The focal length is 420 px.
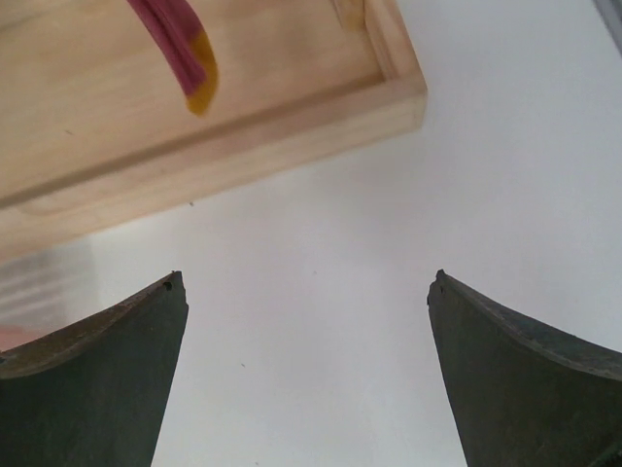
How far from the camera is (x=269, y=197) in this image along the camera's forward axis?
1.038ft

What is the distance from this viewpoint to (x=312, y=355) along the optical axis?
28.7 cm

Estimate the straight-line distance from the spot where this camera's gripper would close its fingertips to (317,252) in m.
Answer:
0.15

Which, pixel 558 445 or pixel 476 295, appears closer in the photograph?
pixel 558 445

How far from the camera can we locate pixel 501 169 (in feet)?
0.96

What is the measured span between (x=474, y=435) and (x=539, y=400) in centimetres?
3.7

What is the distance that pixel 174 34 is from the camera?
203 mm

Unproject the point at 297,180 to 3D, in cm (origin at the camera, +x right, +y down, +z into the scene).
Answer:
(-1.0, -4.0, 31.6)

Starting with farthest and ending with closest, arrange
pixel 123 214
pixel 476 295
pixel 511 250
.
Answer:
pixel 123 214, pixel 511 250, pixel 476 295

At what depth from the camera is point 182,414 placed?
29.2cm

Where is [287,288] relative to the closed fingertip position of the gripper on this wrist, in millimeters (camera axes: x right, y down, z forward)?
(-16, 22, 150)

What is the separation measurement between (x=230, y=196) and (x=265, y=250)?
0.05 m

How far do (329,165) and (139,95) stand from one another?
174mm

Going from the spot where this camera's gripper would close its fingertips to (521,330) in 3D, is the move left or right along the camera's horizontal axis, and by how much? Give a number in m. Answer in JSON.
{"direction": "right", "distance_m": 0.048}

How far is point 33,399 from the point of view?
6.6 cm

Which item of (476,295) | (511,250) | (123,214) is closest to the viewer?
(476,295)

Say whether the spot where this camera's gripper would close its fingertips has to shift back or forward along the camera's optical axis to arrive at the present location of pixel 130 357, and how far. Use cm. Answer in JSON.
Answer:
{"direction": "back", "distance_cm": 4.9}

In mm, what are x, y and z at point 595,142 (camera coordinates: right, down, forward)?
(197, -63, 287)

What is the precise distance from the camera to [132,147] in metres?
0.34

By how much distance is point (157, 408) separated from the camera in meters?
0.12

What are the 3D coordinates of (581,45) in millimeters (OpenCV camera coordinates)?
(198, -138, 303)

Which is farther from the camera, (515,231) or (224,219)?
(224,219)

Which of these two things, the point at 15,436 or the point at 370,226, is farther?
the point at 370,226

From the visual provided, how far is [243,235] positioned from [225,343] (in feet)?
0.26

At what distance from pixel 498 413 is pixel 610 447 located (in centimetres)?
3.6

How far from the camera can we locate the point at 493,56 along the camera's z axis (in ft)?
1.02

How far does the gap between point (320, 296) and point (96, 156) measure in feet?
0.72
